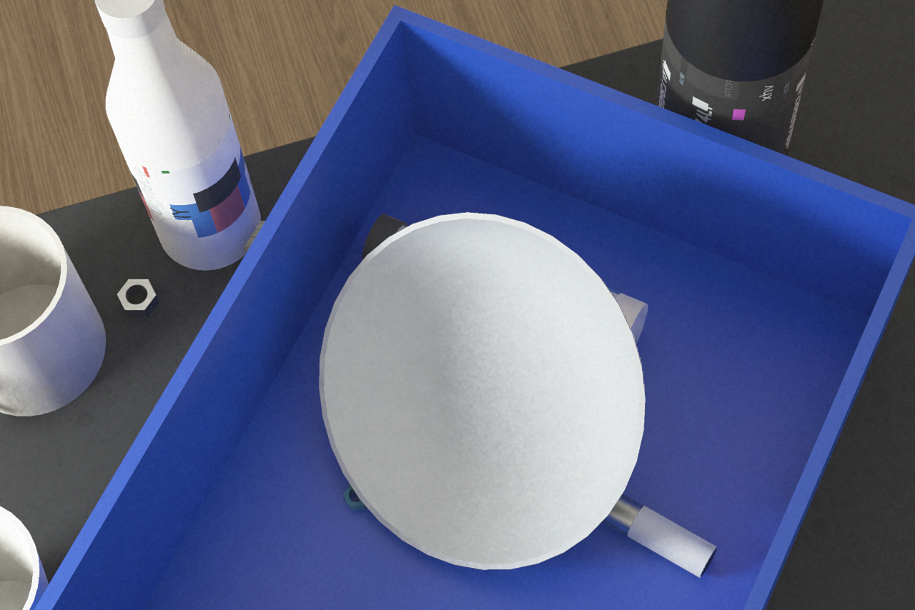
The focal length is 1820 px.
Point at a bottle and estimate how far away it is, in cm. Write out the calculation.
Pixel: (177, 138)
Edge pixels: (120, 145), (229, 111)
Apparent size = √((229 - 120)² + (145 - 111)²) = 114 px
Real size ≈ 5.8 cm
Depth = focal length · real size / apparent size = 1820 · 5.8 / 114 = 92.6 cm
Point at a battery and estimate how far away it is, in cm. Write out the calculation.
Pixel: (661, 535)
Edge pixels: (613, 508), (709, 563)
Apparent size = √((709 - 613)² + (563 - 508)²) = 111 px
Real size ≈ 5.7 cm
Depth = focal length · real size / apparent size = 1820 · 5.7 / 111 = 93.5 cm
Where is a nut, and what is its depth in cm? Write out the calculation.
Pixel: (134, 289)
Edge pixels: (129, 279), (147, 317)
Apparent size = √((147 - 129)² + (317 - 279)²) = 42 px
Real size ≈ 2.5 cm
Depth = focal length · real size / apparent size = 1820 · 2.5 / 42 = 108.3 cm
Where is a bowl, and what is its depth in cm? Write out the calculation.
Pixel: (482, 391)
Edge pixels: (482, 213), (482, 568)
Apparent size = 568 - 213 = 355 px
Real size ≈ 18.3 cm
Depth = focal length · real size / apparent size = 1820 · 18.3 / 355 = 93.8 cm
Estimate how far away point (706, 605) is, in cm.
94.2
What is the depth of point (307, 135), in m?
2.049
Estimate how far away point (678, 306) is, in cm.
101.6
